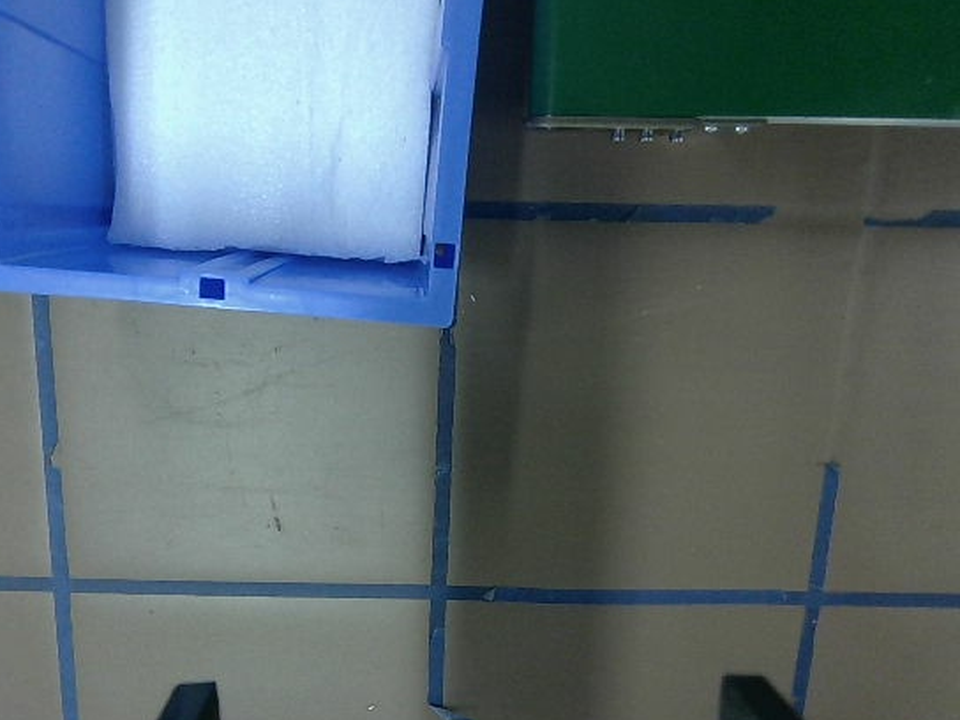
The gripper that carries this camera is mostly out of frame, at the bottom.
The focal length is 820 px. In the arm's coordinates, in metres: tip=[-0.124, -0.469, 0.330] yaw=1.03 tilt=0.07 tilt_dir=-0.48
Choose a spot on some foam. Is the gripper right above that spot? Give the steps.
Foam: at (272, 99)
Going straight down, the gripper lands at: (421, 398)
Offset right in the picture ≈ -0.075 m
Offset up in the picture ≈ 0.165 m
Picture right, in the arm's axes = (cos(yaw), sin(yaw)) = (cos(1.03), sin(1.03)) = (0.515, 0.857)
Picture up, in the arm's axes = (-sin(yaw), cos(yaw)) = (-0.857, 0.515)
Move = offset right · picture right + offset up · picture up = -0.075 · (0.515, 0.857) + 0.165 · (-0.857, 0.515) = (-0.180, 0.021) m
New position = tip + move = (-0.124, -0.469) + (-0.180, 0.021) = (-0.304, -0.448) m
Distance to move = √((-0.180)² + 0.021²) = 0.181 m
Lined up (within 0.02 m)? 0.181 ≥ 0.02, so no
